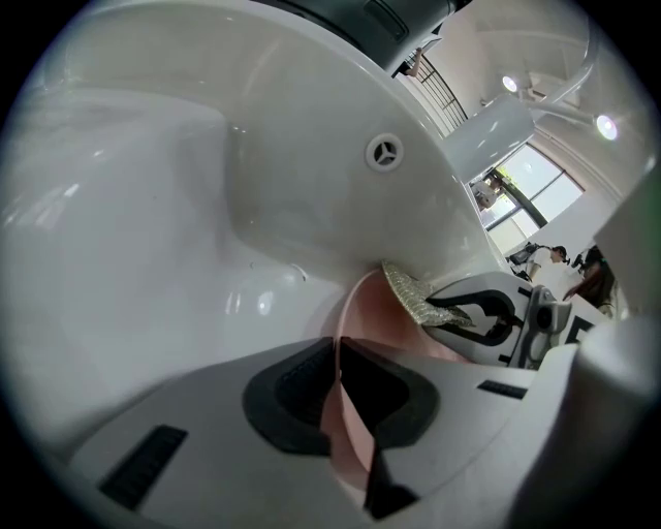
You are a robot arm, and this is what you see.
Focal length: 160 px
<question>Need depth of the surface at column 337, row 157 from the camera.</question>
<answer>~9.3 cm.</answer>
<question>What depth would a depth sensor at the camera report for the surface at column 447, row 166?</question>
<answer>~10.4 cm.</answer>
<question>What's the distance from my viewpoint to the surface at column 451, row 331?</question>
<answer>~12.8 cm.</answer>
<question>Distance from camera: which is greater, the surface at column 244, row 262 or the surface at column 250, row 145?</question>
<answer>The surface at column 244, row 262.</answer>
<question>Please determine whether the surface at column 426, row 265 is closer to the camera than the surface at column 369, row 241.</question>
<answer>No.</answer>
